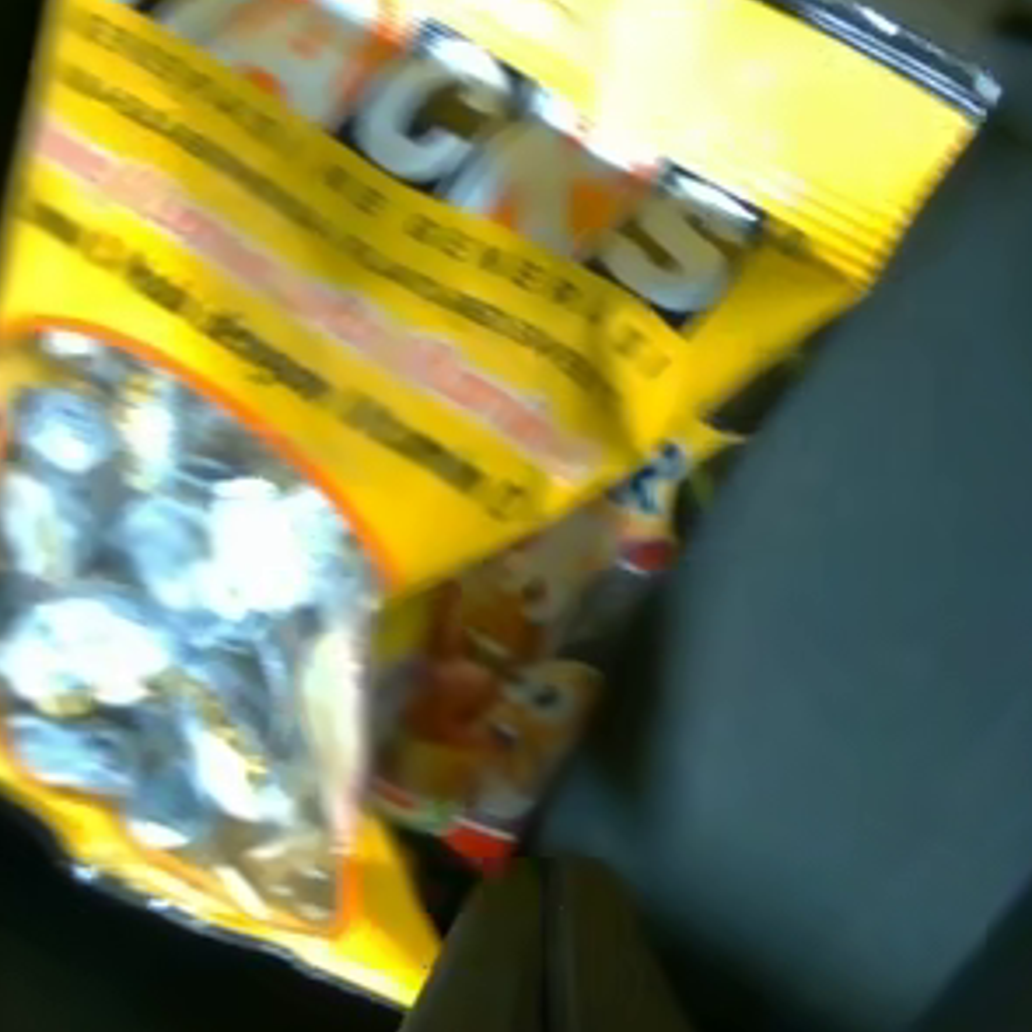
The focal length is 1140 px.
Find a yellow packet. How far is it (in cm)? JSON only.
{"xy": [481, 166], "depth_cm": 13.3}
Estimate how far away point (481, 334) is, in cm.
13.3
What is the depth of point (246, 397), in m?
0.14
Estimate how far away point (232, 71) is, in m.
0.13
